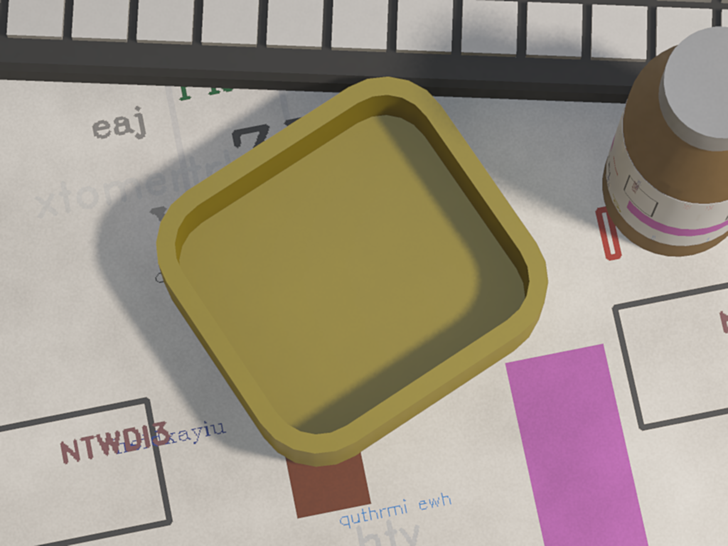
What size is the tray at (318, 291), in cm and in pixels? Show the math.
Real span ≈ 9.6 cm
Edge pixels: (212, 361), (491, 178)
Apparent span = √((491 - 212)² + (361 - 178)²) = 334 px
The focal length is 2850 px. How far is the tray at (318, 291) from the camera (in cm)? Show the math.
Distance = focal length × real span / apparent span = 2850 × 9.6 / 334 = 81.9 cm
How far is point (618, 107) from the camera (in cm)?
84.8
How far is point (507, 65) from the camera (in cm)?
83.6
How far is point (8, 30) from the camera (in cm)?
83.5
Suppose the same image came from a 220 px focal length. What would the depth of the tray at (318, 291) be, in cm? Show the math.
Distance = focal length × real span / apparent span = 220 × 9.6 / 334 = 6.3 cm
